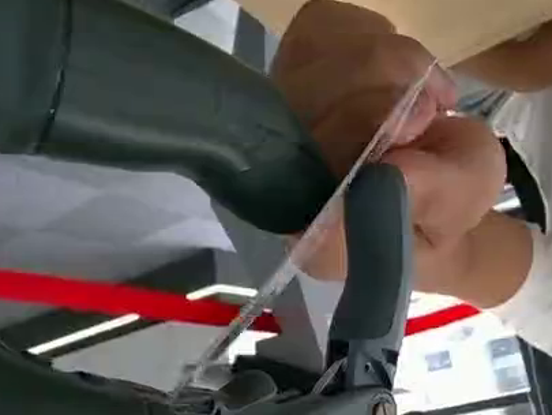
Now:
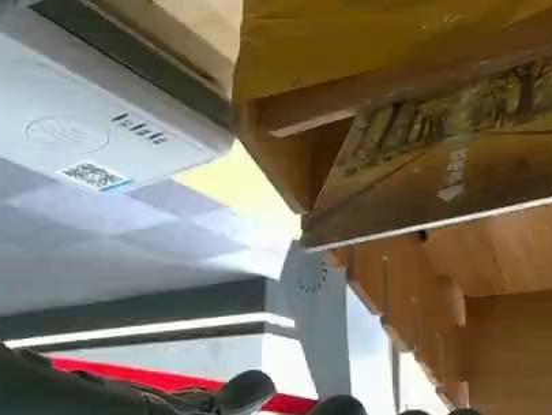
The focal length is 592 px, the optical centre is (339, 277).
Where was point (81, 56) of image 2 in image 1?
out of view
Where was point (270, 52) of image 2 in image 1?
out of view
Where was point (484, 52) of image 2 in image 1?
out of view
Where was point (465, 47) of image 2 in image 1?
out of view
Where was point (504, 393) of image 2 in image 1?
out of view
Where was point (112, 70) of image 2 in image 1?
out of view
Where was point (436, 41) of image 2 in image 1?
out of view
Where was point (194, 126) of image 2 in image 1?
out of view
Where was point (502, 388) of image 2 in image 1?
out of view
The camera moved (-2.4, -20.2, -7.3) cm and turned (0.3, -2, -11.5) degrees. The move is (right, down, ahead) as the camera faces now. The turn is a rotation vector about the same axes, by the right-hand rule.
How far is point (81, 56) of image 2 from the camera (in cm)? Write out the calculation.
Same point in image 1: out of view, so can't triangulate
Depth by eye ≈ 19.4 cm
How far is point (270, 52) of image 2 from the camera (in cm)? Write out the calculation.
Same point in image 1: out of view, so can't triangulate
Depth by eye ≈ 14.6 cm
